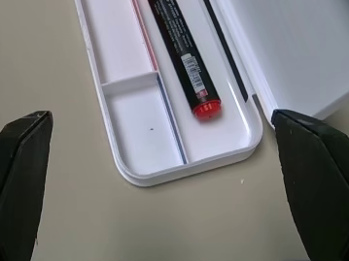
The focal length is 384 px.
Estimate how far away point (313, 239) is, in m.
0.094
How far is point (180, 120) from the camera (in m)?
0.234
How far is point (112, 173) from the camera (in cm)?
22.6
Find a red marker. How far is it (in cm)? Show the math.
Position in the image: (178, 35)
Edge pixels: (165, 43), (190, 34)
Span in pixels = sqrt((190 - 165)**2 + (43 - 34)**2) = 27 px
Actual span ~ 1.7 cm
Depth = focal length * actual span / span in pixels = 384 * 1.7 / 27 = 24.2 cm
